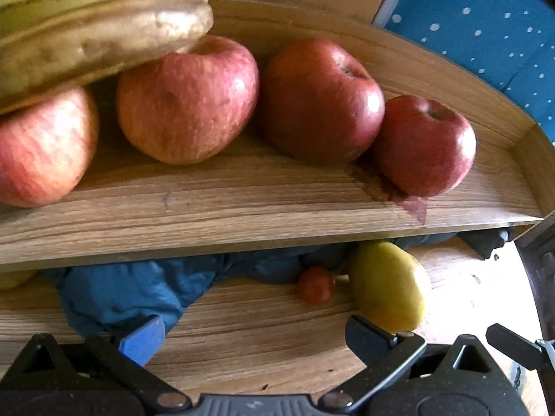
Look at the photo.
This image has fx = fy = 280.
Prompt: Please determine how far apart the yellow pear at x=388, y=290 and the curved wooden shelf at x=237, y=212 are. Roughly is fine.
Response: 0.10 m.

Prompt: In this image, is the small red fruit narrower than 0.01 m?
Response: No.

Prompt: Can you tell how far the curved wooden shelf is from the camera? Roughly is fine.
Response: 0.13 m.

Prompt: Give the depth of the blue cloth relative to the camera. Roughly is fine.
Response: 0.13 m.

